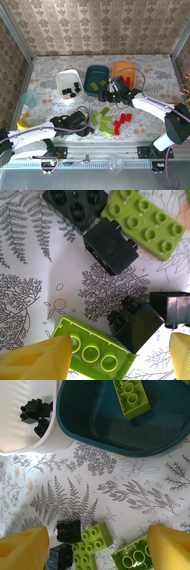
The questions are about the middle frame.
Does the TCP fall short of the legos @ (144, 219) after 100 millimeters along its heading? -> no
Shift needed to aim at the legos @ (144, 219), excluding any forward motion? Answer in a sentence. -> Adjust 18 millimeters to the right and 65 millimeters up.
